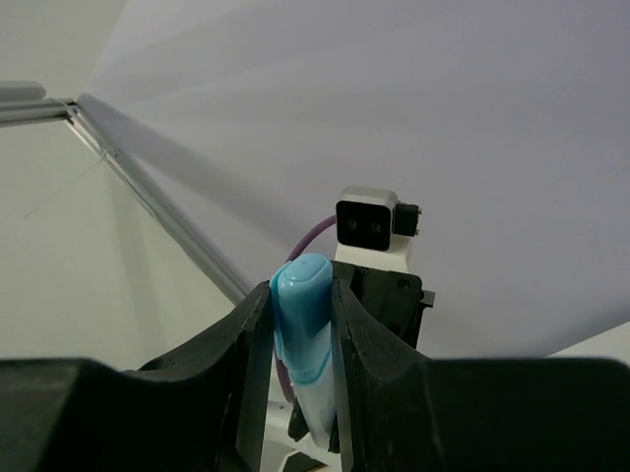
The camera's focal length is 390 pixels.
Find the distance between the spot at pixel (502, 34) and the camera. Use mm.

The z-distance from the camera to the spot at pixel (502, 34) is 490 mm.

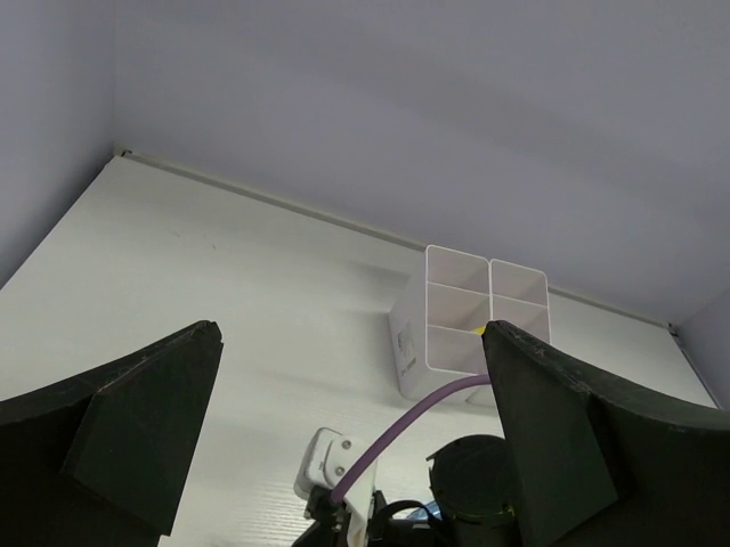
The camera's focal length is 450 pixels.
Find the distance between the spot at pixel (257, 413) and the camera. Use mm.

The z-distance from the camera to the spot at pixel (257, 413) is 471 mm.

